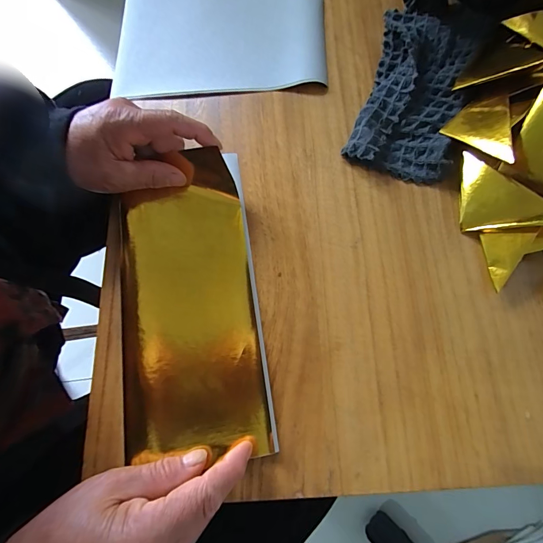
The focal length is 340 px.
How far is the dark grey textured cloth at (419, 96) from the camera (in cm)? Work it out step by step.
Edge pixels: (440, 21), (390, 176)
True span ≈ 15.0 cm
Apparent span = √((440 - 390)² + (176 - 21)²) = 163 px
Distance from the camera = focal length × true span / apparent span = 340 × 15.0 / 163 = 31.3 cm
